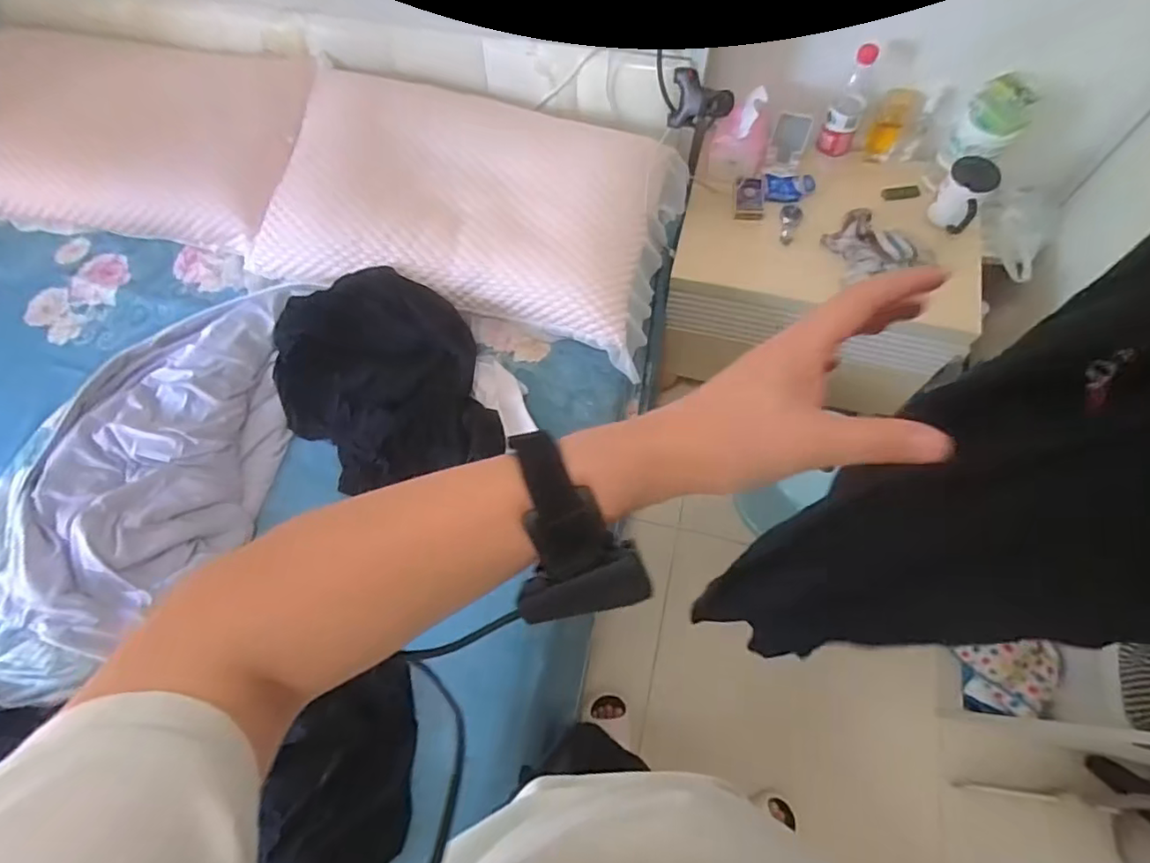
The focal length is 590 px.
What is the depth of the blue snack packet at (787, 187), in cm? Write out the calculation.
Endpoints: (764, 188), (815, 189)
True span ≈ 10.3 cm
Apparent span = √((815 - 764)² + (189 - 188)²) = 51 px
Depth = focal length · true span / apparent span = 590 · 10.3 / 51 = 119.2 cm
